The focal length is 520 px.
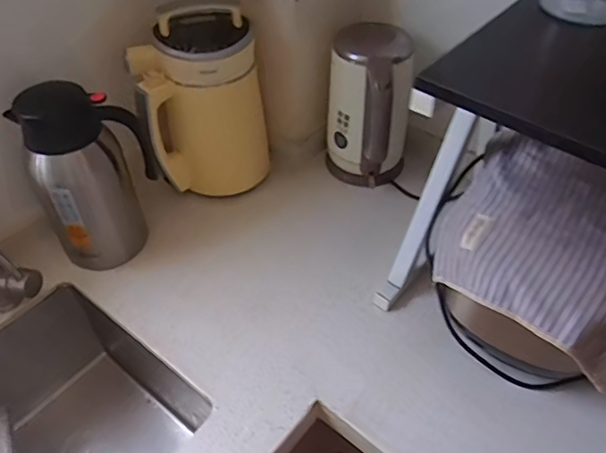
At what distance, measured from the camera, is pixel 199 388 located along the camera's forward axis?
0.70 m

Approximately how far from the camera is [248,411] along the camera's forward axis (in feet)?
2.21

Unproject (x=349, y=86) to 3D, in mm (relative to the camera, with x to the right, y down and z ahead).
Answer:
(75, -229, 853)

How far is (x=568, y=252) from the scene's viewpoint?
22.90 inches

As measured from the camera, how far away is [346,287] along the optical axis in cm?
81.5

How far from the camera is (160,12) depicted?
0.79 meters

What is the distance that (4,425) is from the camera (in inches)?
28.25

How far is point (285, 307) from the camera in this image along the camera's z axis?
80.2cm

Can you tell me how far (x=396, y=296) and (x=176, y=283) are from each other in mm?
347

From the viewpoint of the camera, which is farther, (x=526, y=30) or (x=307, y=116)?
(x=307, y=116)

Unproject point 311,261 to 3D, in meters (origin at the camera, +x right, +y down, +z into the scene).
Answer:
(0.014, 0.058, 0.868)

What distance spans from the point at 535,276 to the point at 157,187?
63.0 centimetres

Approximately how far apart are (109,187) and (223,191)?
0.23 metres

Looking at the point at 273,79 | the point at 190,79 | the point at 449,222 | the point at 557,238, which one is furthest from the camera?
the point at 273,79

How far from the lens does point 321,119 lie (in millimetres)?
933

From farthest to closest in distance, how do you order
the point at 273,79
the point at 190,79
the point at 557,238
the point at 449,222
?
the point at 273,79 → the point at 190,79 → the point at 449,222 → the point at 557,238

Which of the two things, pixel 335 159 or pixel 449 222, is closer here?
pixel 449 222

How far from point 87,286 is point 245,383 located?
30.3 centimetres

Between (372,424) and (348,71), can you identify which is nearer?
(372,424)

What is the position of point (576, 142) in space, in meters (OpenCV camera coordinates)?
(0.234, -0.072, 0.439)

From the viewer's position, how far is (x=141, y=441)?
0.87 m

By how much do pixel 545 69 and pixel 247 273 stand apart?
525mm

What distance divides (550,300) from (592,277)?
60mm
